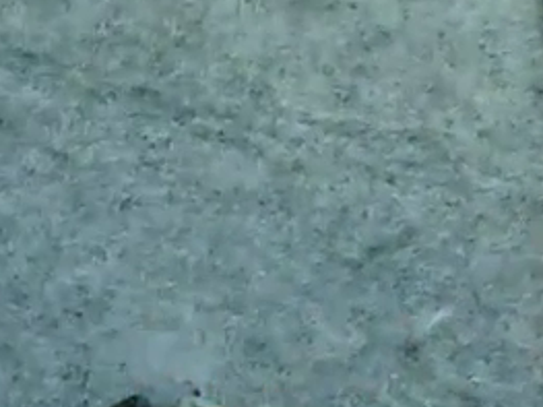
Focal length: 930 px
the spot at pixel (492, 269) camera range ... 0.216 meters
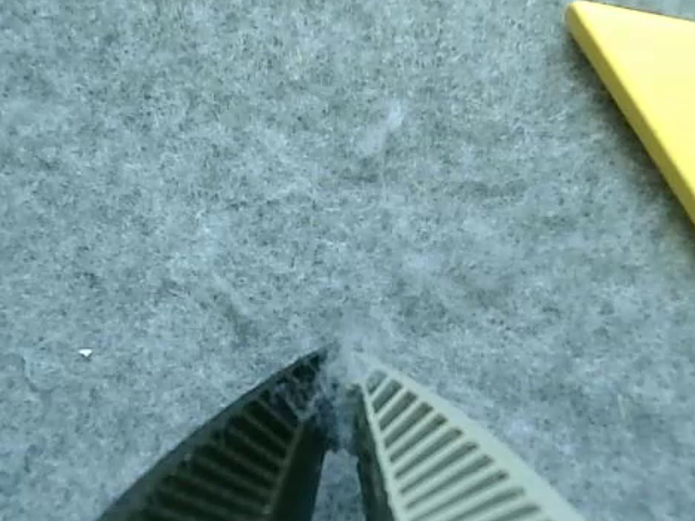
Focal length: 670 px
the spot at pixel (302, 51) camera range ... 0.147 meters
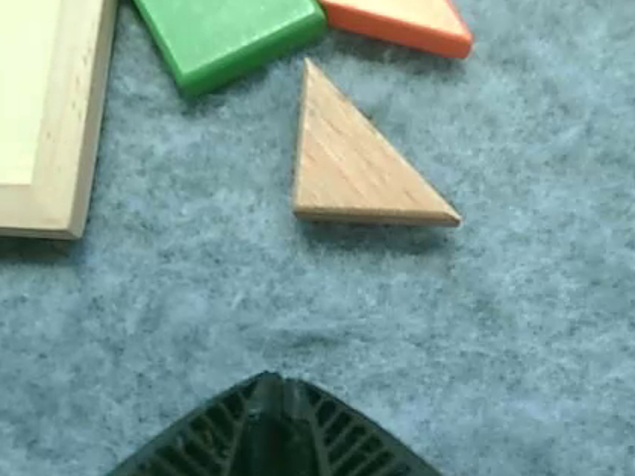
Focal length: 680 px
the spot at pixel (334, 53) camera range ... 0.162 meters
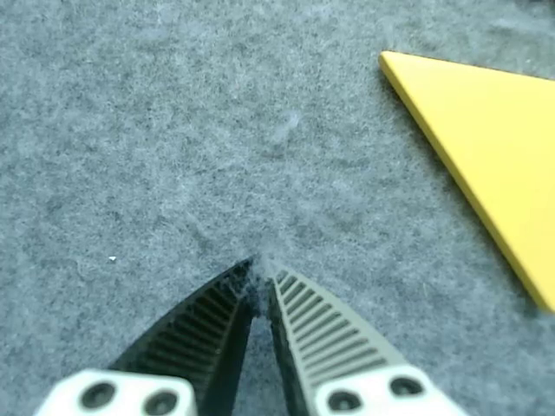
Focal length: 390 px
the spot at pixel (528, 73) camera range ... 0.129 meters
